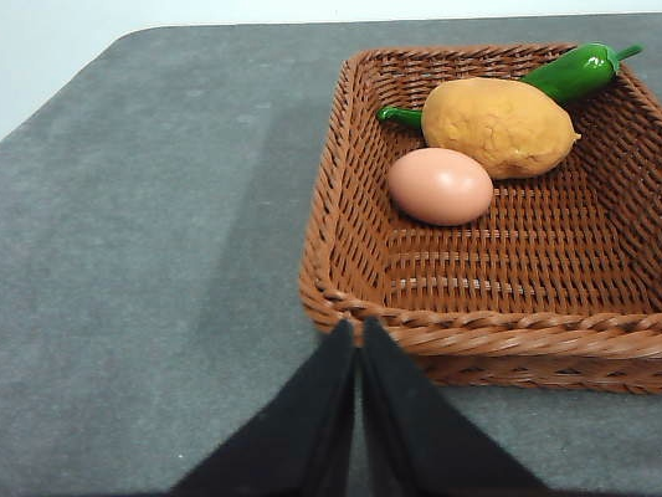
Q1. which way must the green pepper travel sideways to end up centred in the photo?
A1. left

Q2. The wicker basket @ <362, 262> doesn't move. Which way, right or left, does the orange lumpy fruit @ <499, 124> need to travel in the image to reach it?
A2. left

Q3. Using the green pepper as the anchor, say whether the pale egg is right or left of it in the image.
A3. left

